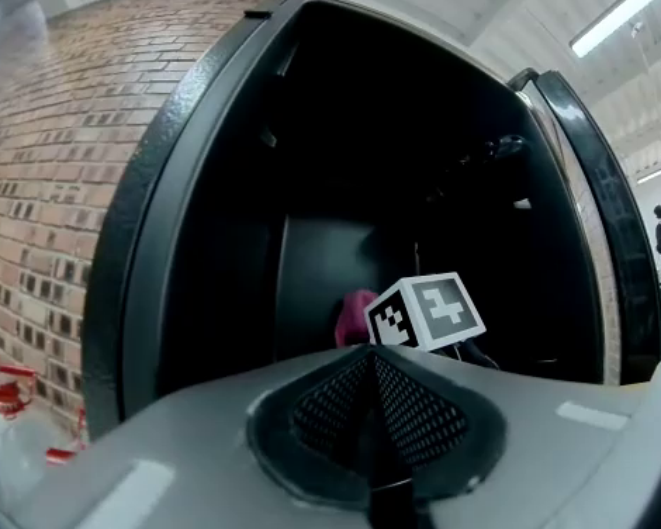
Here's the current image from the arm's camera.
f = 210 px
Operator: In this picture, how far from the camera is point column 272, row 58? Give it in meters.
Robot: approx. 0.109 m
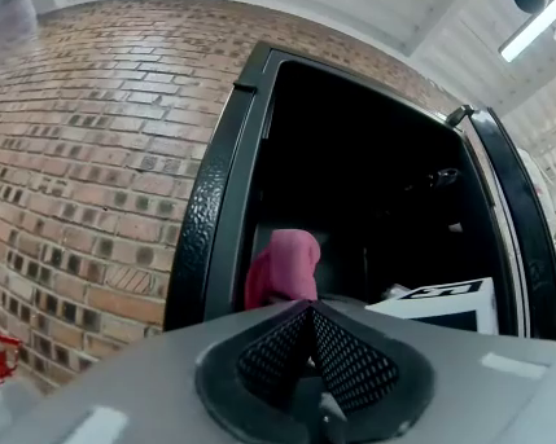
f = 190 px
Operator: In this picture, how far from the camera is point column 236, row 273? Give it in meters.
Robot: approx. 0.106 m
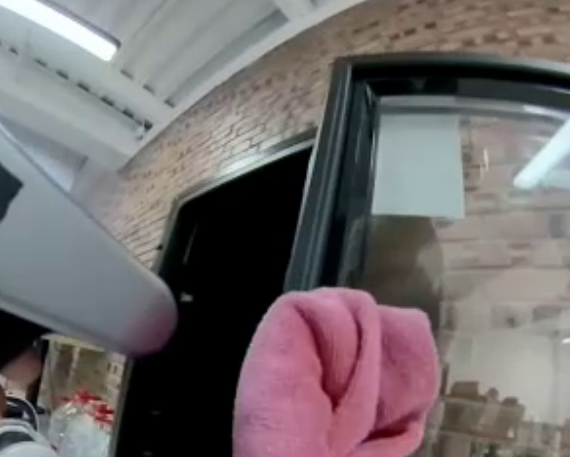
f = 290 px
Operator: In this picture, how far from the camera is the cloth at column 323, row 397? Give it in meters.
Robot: approx. 0.080 m
